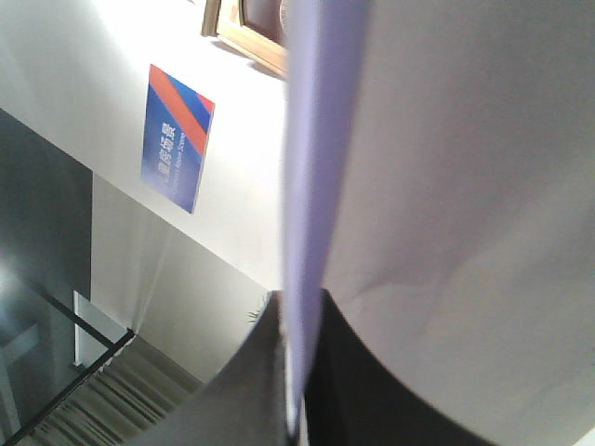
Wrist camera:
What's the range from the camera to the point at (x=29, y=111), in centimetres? 210.4 cm, roughly.
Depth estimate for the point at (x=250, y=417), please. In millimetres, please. The point at (x=250, y=417) sits about 64 mm away.
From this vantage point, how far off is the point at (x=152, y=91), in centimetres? That's 169.8 cm.
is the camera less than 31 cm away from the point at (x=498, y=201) Yes.
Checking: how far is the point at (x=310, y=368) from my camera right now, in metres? About 0.099 m from the camera.
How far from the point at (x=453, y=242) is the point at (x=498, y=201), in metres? I get 0.031 m.
